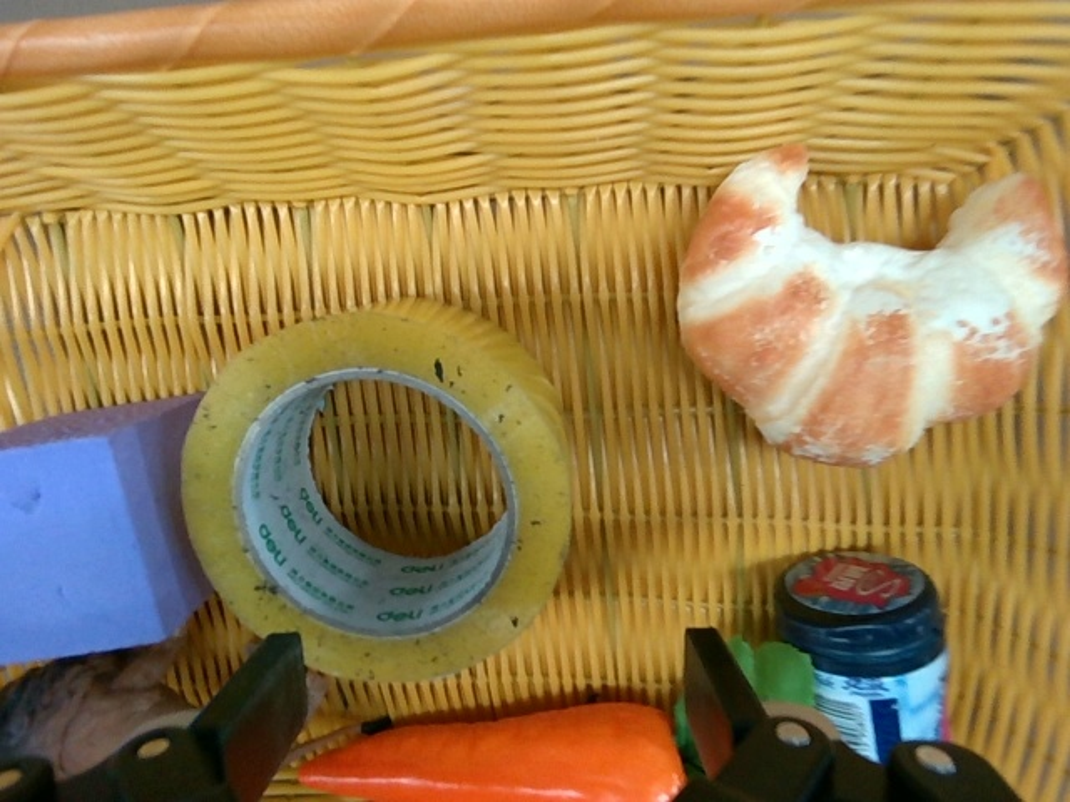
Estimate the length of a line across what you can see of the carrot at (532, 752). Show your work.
Physical span ≈ 12.9 cm
Opposite edges: (328, 752), (677, 752)
Span in pixels = 677 − 328 = 349 px
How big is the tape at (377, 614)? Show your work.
Physical span ≈ 11.2 cm
Opposite edges: (191, 534), (569, 458)
Span in pixels = √((569 − 191)² + (534 − 458)²) = 386 px
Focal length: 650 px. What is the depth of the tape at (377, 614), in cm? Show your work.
Depth = focal length × physical span ÷ span in pixels = 650 × 11.2 ÷ 386 = 18.9 cm
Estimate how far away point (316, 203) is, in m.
0.21
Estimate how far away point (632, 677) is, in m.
0.24
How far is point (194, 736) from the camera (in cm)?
11.0
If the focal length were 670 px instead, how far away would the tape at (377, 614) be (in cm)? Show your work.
Depth = focal length × physical span ÷ span in pixels = 670 × 11.2 ÷ 386 = 19.4 cm
